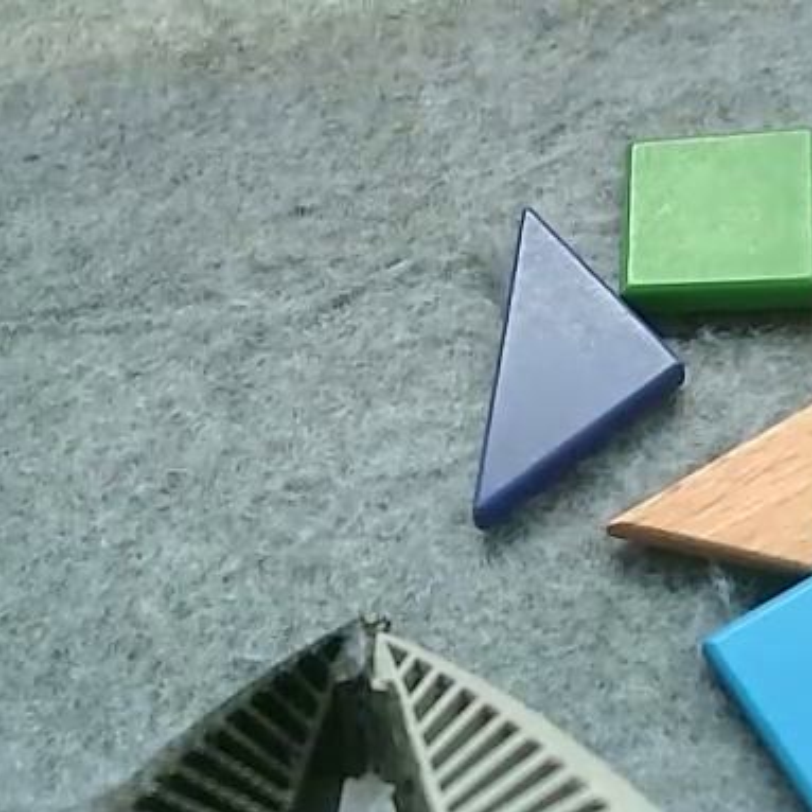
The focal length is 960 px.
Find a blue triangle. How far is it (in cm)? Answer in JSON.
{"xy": [804, 668], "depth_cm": 14.6}
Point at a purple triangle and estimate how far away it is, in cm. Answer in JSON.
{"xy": [560, 374], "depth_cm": 17.2}
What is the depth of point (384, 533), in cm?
18.1
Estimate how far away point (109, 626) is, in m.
0.189
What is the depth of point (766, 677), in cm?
14.7
